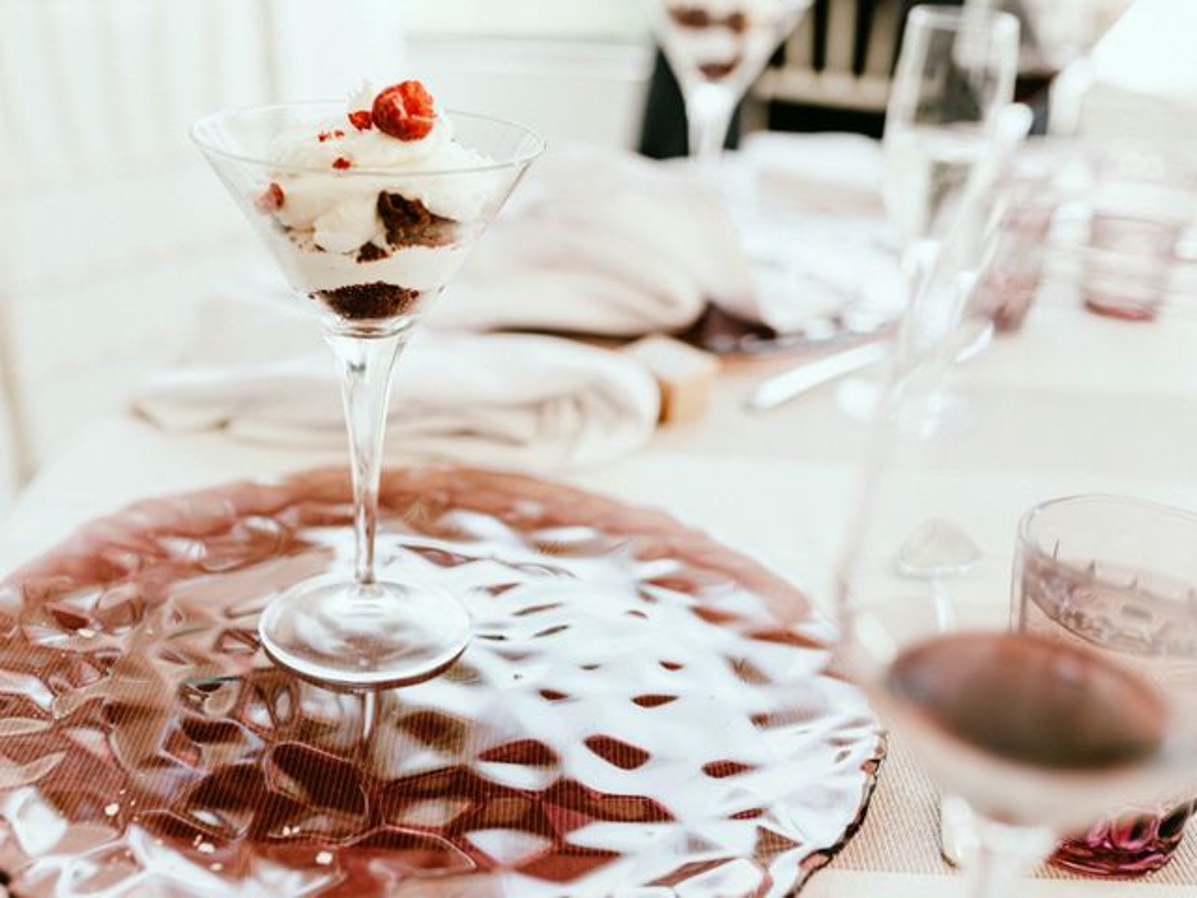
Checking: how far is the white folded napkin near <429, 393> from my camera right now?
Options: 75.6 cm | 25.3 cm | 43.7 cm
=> 75.6 cm
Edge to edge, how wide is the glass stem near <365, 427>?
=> 1.2 cm
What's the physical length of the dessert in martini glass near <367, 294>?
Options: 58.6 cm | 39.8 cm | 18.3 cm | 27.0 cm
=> 18.3 cm
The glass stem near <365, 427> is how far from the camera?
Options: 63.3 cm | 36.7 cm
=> 63.3 cm
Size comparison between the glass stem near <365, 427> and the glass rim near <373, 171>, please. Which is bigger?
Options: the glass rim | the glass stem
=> the glass rim
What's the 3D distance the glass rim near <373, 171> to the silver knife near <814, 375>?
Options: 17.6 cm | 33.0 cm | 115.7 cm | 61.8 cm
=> 33.0 cm
